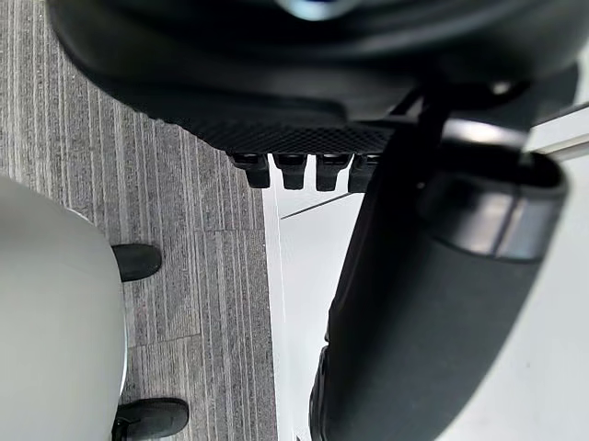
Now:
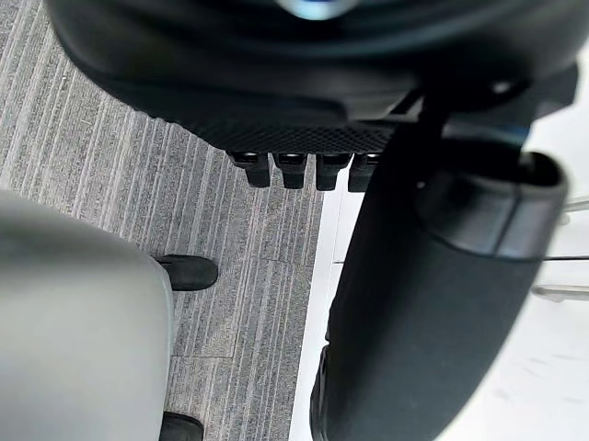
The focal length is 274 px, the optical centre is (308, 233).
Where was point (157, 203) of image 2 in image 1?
[72, 195]
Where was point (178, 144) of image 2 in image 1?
[77, 125]
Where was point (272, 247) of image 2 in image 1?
[216, 217]
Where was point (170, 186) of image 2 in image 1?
[82, 174]
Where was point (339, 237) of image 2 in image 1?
[279, 192]
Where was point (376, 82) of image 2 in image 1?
on the gripper
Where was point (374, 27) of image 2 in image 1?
on the gripper
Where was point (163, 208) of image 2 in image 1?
[80, 199]
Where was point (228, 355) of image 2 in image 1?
[195, 332]
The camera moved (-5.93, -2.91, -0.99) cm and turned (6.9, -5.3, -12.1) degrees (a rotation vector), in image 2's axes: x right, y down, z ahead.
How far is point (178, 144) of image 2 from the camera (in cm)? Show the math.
Same point in image 1: (77, 125)
Lens distortion: small
Corrected for the turn = (77, 125) rotated by (-6.9, 5.3, 12.1) degrees = (147, 129)
Parallax in x = 147 - 178 = -31 px
Pixels from centre = 147 - 308 = -161 px
Depth = (focal length * move right - pixels from centre * move ahead) / parallax = (274 * (-5.93) - (-161) * (-0.99)) / (-31) = (-1624.82 - 159.39) / (-31) = -1784.21 / (-31) = 57.6 cm
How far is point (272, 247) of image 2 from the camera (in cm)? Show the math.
Same point in image 1: (216, 217)
Lens distortion: small
Corrected for the turn = (216, 217) rotated by (-6.9, 5.3, 12.1) degrees = (245, 234)
Parallax in x = 245 - 272 = -27 px
Pixels from centre = 245 - 308 = -63 px
Depth = (focal length * move right - pixels from centre * move ahead) / parallax = (274 * (-5.93) - (-63) * (-0.99)) / (-27) = (-1624.82 - 62.37) / (-27) = -1687.19 / (-27) = 62.5 cm
